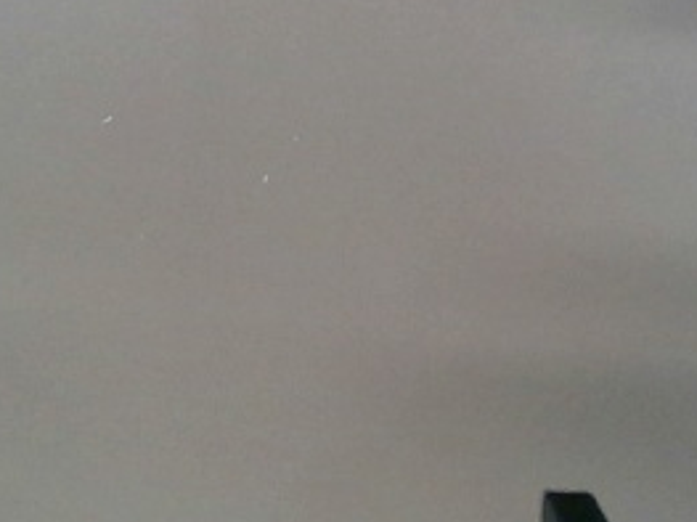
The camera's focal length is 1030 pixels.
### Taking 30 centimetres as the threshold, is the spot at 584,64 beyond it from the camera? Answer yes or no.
yes

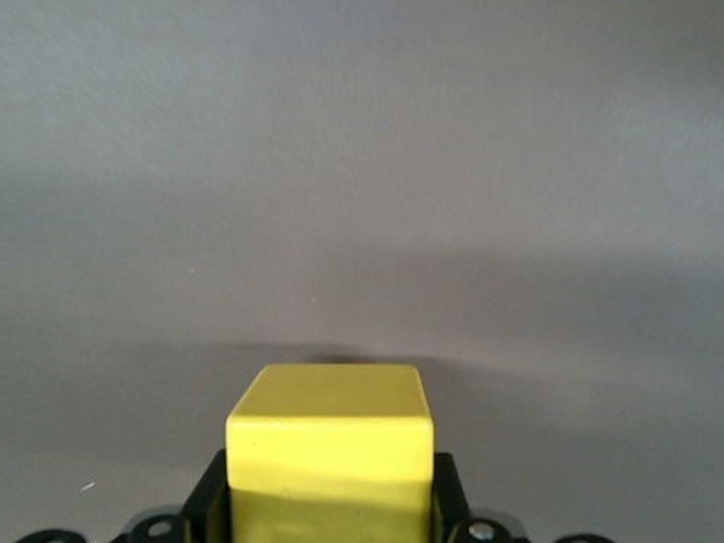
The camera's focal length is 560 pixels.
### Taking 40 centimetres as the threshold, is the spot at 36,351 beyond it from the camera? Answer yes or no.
no

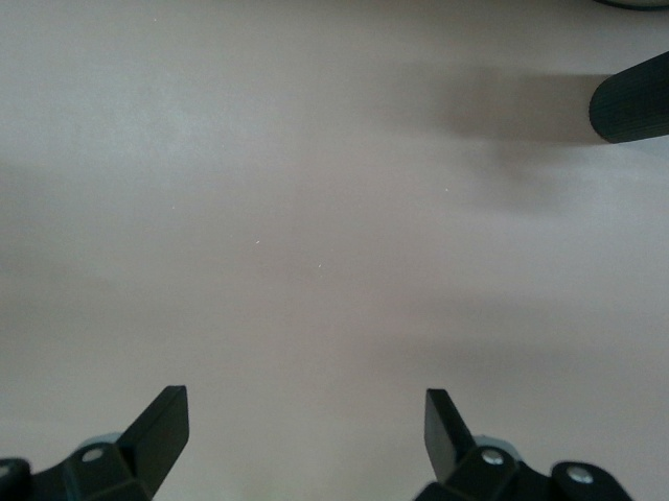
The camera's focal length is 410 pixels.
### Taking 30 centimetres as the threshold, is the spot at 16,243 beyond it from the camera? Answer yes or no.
yes

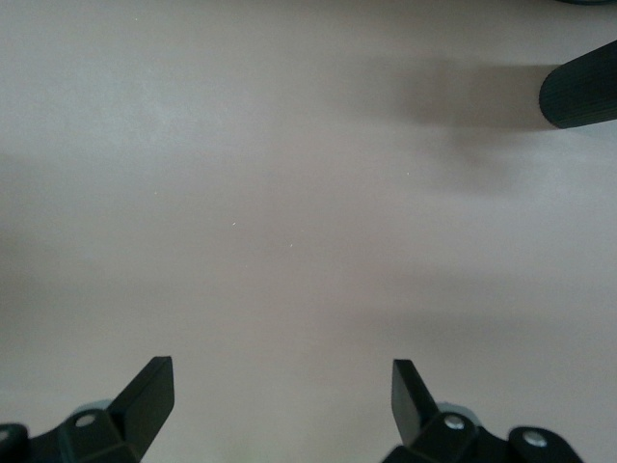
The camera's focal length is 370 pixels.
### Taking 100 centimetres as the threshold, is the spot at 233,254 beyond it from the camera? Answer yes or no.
no

